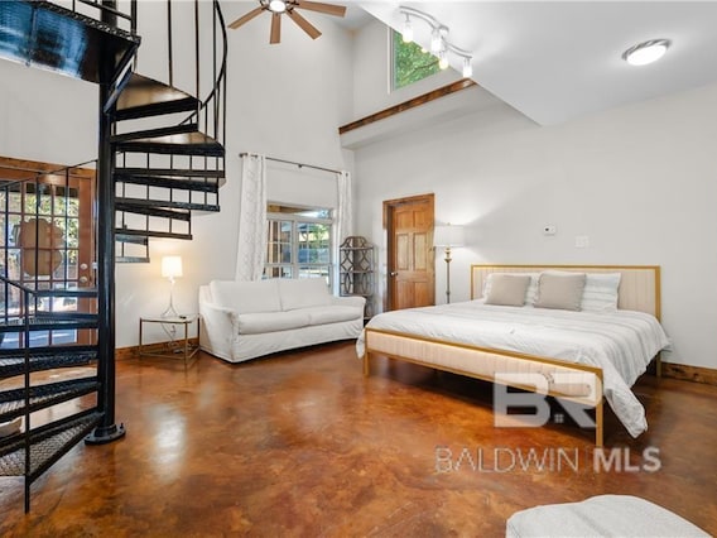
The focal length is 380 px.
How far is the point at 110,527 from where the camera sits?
1528 mm

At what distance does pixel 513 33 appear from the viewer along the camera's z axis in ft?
8.47

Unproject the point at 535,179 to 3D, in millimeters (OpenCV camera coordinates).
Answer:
(2100, -1058, 4593)

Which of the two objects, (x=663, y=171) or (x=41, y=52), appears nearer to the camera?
(x=41, y=52)

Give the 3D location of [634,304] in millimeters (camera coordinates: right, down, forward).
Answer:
(2729, 358, 3876)

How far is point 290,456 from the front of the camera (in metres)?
2.12

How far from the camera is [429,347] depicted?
3.17 meters

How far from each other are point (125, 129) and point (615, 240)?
5481mm

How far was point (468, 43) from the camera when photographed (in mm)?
2712

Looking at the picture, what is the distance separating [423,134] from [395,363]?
3496 millimetres

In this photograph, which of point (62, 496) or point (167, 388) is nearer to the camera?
point (62, 496)

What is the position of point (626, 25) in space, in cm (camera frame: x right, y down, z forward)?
(172, -156, 250)

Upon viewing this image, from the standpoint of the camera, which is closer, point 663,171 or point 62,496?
point 62,496

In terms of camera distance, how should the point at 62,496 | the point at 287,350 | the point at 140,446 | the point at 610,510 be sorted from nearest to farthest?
the point at 610,510 → the point at 62,496 → the point at 140,446 → the point at 287,350

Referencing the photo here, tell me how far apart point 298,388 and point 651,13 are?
11.8ft

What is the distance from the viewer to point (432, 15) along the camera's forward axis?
7.93 feet

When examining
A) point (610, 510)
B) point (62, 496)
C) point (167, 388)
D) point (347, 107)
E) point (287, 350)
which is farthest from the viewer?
point (347, 107)

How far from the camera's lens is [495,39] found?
2657 mm

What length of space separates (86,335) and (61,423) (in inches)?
92.1

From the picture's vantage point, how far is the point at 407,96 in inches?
233

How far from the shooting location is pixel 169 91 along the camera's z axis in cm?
244

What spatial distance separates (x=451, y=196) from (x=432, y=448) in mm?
3901

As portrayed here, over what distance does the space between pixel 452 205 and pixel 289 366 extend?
10.4 ft
